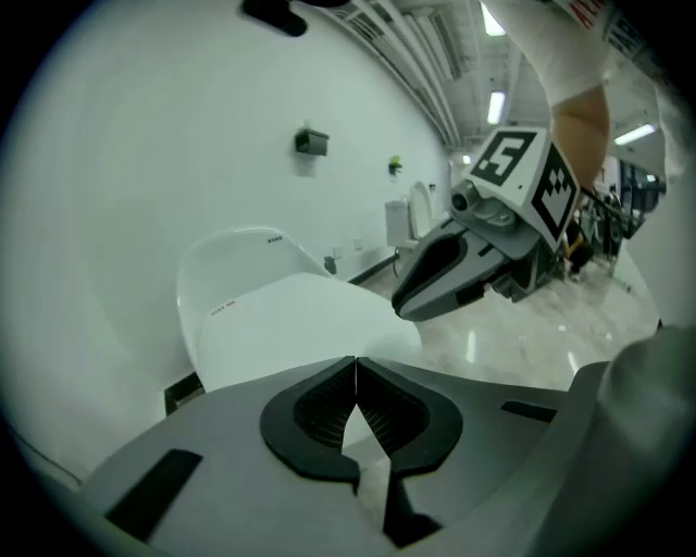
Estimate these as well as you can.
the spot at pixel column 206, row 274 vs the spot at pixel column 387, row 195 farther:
The spot at pixel column 387, row 195
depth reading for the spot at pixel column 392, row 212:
112.3 centimetres
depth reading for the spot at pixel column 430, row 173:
247.9 centimetres
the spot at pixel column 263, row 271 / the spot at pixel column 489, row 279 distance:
50.0 centimetres
